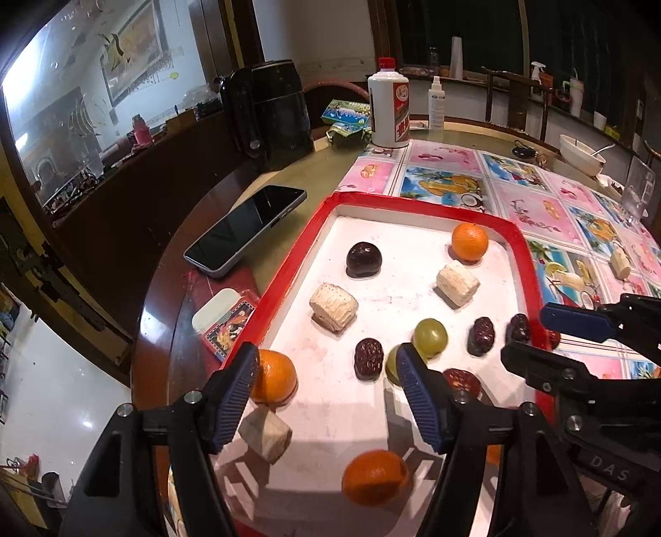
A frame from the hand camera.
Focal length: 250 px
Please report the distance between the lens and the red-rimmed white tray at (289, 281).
20.2 cm.
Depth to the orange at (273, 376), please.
13.1 cm.
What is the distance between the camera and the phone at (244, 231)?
27.5 cm.
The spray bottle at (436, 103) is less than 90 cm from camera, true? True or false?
True.
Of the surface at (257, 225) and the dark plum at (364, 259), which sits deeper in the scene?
The surface at (257, 225).
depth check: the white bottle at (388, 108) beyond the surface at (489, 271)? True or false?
True.
